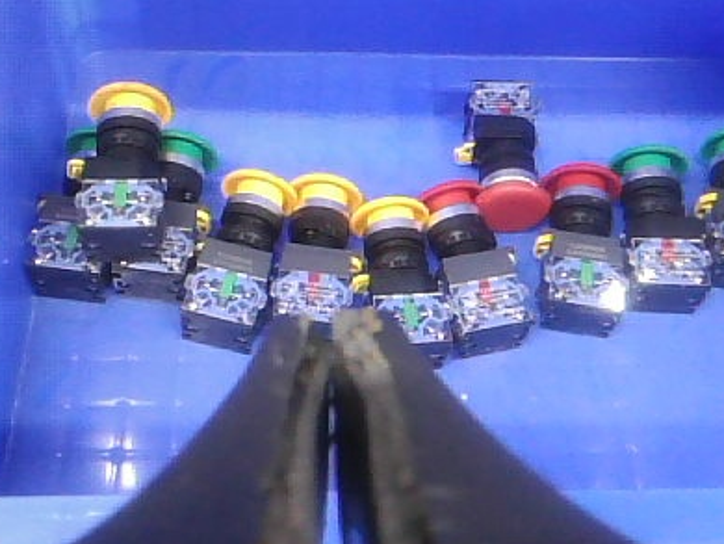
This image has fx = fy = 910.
> Determine whether the spot at pixel (698, 526) or the spot at pixel (361, 504) is closer to the camera.
The spot at pixel (361, 504) is the nearer one.
> How far away does the spot at pixel (13, 426) sit from the point where this was shot (cm)? Roughly is fine.
I'd say 39cm.
> Distance from camera to the spot at pixel (15, 275): does it exceed 20cm? True or false?
True.
